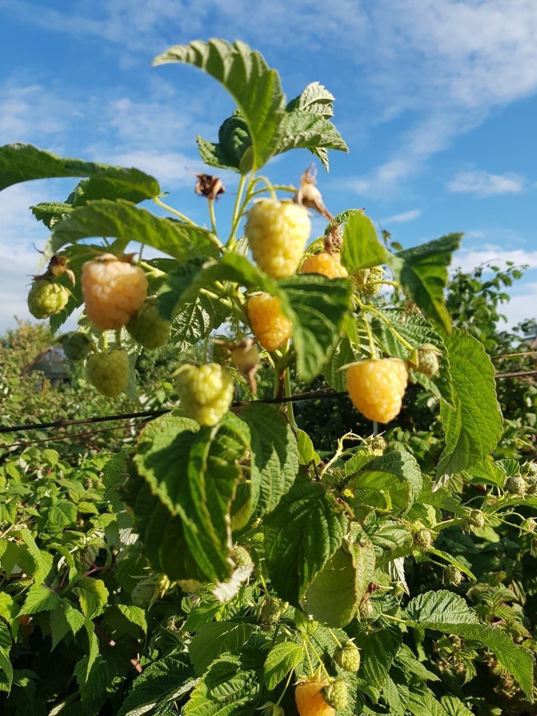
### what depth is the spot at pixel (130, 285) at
It's 26.0 centimeters away.

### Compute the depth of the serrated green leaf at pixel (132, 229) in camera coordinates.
25.7 centimeters, roughly.

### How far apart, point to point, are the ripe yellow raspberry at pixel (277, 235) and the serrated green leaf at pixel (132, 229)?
That's roughly 4.7 centimeters.

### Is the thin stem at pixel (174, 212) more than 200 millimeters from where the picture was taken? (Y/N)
Y

